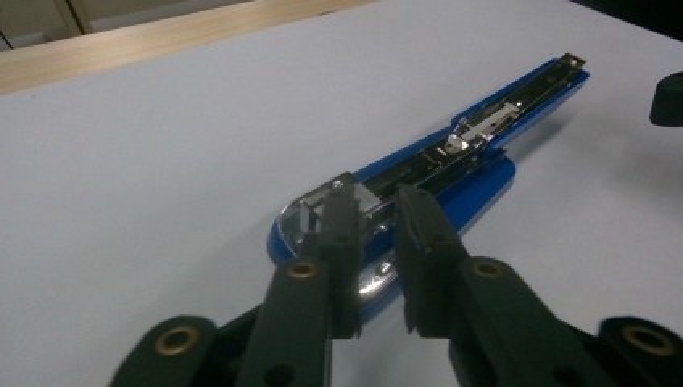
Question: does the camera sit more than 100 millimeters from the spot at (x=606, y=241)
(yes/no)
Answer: Yes.

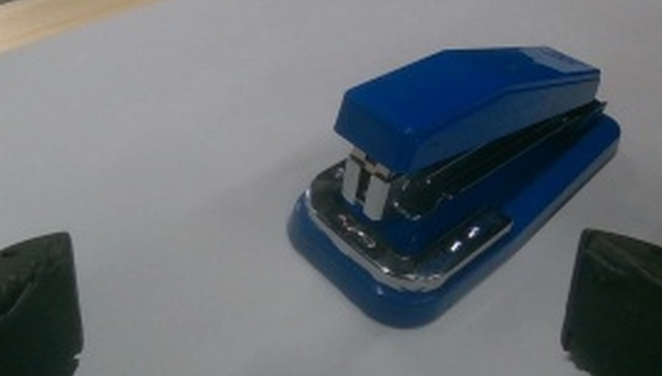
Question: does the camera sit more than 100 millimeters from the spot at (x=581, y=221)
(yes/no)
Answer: Yes.

